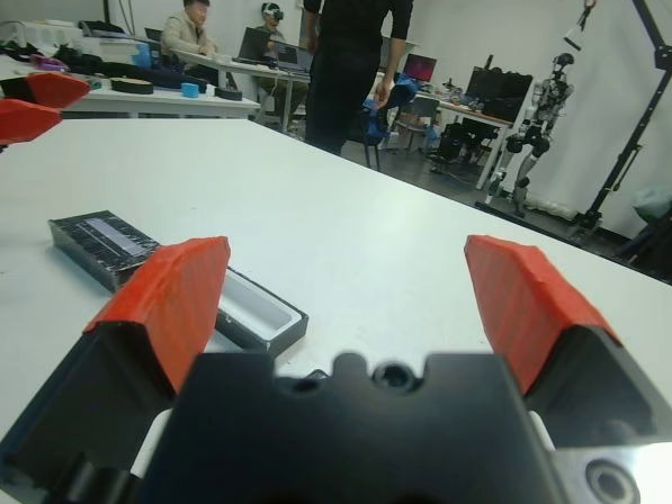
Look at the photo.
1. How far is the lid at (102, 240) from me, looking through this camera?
0.302 m
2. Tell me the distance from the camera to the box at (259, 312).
0.280 m
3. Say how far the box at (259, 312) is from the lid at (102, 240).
0.156 m
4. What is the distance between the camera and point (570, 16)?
2.284 m
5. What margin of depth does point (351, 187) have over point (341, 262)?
0.227 m
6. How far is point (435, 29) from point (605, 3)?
1.502 m
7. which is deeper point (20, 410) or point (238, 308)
point (238, 308)
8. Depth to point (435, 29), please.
3.328 m
